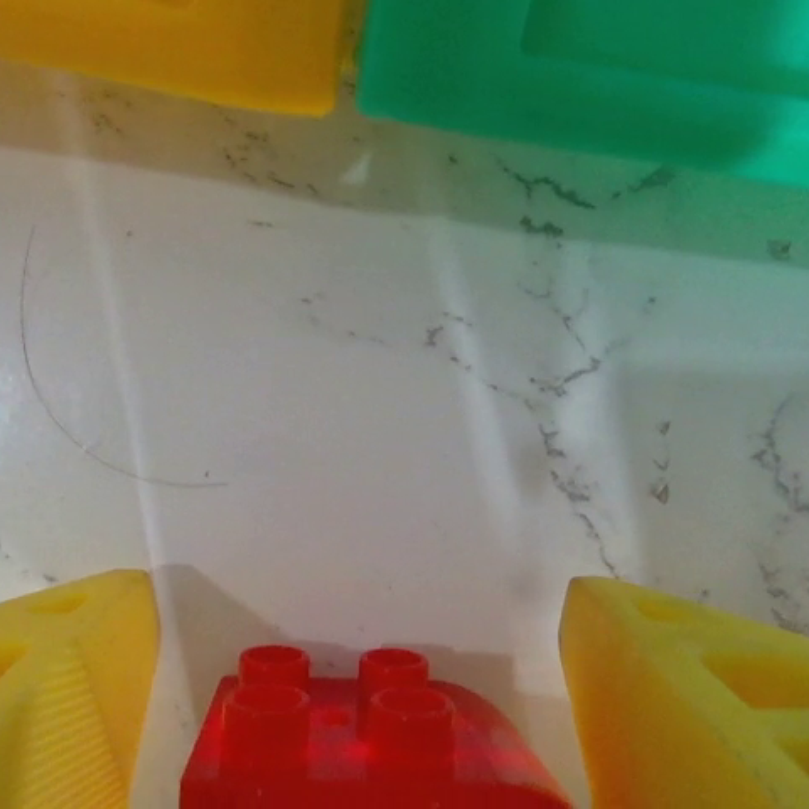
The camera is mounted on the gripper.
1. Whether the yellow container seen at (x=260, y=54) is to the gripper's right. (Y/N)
N
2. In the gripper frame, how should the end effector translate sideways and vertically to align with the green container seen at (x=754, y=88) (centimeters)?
4.2 centimeters to the right / 6.7 centimeters up
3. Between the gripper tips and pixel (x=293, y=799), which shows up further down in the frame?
pixel (x=293, y=799)
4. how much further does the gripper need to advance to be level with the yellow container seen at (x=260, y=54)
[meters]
about 0.010 meters
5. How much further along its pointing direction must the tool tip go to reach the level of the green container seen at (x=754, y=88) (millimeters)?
about 10 millimeters
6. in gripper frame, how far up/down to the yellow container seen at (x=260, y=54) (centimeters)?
7.0 centimeters up
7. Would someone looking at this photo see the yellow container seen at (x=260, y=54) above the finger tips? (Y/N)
Y
